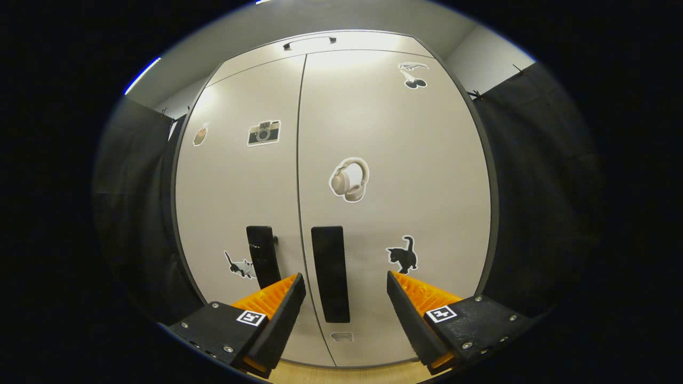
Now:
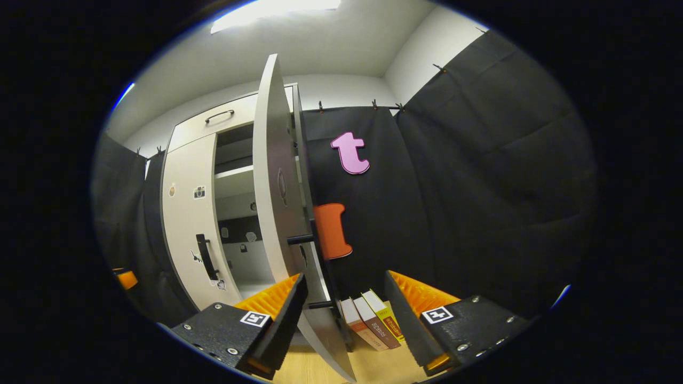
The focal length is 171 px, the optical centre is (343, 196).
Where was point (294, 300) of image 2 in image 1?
on the gripper
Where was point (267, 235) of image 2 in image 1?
moved
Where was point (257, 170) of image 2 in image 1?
moved
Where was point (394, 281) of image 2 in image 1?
on the gripper
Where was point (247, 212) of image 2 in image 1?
hidden
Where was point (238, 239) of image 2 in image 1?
hidden
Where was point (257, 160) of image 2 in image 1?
moved
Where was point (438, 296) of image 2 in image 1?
on the gripper
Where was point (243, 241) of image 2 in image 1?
hidden
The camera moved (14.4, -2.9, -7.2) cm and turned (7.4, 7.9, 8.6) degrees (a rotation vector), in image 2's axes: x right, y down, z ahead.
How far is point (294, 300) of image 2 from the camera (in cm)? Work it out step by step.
Same point in image 1: it moves with the camera, so can't triangulate
Depth: about 10.0 cm
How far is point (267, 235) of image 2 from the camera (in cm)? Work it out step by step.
Same point in image 1: it moved, so can't triangulate
Depth: about 14.8 cm
